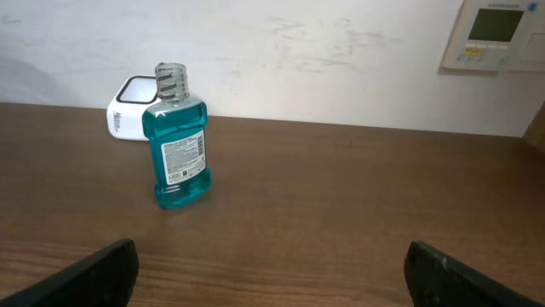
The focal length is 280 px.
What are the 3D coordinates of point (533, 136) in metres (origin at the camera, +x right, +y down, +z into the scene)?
(0.595, -0.037, 0.619)

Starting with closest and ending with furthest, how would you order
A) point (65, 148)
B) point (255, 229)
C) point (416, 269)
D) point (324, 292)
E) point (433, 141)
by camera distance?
point (416, 269) < point (324, 292) < point (255, 229) < point (65, 148) < point (433, 141)

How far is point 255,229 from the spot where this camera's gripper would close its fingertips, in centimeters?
24.6

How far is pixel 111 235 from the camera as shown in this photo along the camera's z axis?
312 millimetres

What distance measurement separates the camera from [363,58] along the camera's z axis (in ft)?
1.878

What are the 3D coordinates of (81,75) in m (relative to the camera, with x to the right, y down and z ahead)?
(-0.417, -0.170, 0.605)

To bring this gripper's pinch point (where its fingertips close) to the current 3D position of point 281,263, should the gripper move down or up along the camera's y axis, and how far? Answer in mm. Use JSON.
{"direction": "down", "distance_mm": 83}

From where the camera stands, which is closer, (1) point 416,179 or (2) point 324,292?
(2) point 324,292

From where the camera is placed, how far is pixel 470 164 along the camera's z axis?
51.2 centimetres

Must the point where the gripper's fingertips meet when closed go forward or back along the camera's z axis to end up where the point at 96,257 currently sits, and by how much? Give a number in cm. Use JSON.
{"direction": "back", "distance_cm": 1.9}

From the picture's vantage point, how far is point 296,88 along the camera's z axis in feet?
1.990

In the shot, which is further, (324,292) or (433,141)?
(433,141)

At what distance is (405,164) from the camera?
0.496 meters

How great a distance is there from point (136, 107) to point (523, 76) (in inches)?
30.87

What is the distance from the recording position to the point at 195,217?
13.57 inches

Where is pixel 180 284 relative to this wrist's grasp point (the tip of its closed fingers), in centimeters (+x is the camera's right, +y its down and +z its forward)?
(-8.6, 9.2, 17.0)

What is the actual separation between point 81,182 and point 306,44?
1.523ft

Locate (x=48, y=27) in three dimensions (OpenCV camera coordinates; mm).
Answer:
(-453, -254, 559)

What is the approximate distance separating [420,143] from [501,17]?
0.917 feet

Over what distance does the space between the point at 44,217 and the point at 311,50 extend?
516 millimetres

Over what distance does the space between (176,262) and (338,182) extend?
258 mm

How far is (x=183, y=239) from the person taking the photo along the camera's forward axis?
0.315 metres

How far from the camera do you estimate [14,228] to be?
1.024 ft

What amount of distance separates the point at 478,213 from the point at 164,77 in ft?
1.462

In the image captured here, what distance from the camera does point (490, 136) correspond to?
0.635 m

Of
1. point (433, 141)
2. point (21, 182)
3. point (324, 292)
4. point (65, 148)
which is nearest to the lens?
point (324, 292)
